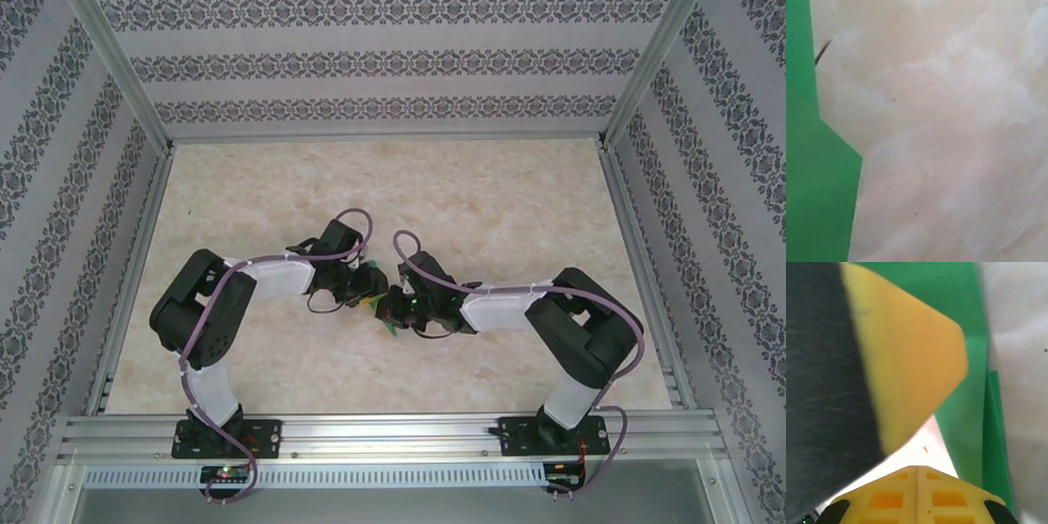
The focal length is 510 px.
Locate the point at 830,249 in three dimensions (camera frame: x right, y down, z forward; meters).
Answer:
(-0.016, 0.022, 0.094)

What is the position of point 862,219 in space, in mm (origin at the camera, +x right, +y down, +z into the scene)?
(-11, 18, 103)

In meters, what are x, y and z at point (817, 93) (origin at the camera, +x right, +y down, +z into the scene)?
(-0.017, -0.006, 0.085)

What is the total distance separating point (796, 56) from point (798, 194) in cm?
2.3

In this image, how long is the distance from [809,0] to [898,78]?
2.6 cm

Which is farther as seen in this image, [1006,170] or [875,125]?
[1006,170]

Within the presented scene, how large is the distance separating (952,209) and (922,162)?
0.066ft

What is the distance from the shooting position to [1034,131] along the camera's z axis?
142 mm

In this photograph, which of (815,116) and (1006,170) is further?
(1006,170)

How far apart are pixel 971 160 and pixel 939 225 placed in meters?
0.017

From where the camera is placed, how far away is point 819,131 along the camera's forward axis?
83mm

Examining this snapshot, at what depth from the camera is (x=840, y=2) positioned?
0.083 metres

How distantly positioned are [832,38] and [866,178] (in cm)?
3.0

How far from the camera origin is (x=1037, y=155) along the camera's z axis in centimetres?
14.8

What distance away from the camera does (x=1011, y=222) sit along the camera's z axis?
149 mm

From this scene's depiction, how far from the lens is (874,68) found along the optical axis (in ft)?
0.304

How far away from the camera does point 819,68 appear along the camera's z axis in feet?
0.274

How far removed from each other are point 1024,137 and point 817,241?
0.068m

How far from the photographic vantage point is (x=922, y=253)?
122 millimetres

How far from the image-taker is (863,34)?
0.290 feet
